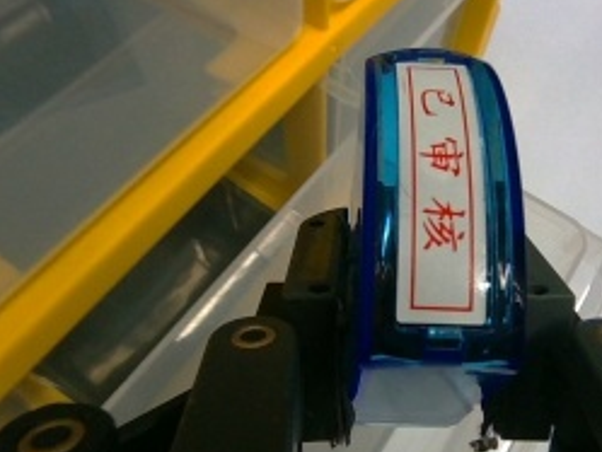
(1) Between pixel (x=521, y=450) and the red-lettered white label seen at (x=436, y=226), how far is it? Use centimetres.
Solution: That's roughly 5.6 centimetres.
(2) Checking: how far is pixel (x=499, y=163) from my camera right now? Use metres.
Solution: Roughly 0.074 metres from the viewpoint.
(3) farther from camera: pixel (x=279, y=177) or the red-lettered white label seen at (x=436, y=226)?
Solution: Pixel (x=279, y=177), it's more distant.
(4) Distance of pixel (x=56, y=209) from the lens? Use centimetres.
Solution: Roughly 10.2 centimetres from the viewpoint.
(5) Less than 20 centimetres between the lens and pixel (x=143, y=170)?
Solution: yep
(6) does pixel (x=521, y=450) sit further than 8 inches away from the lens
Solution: nope
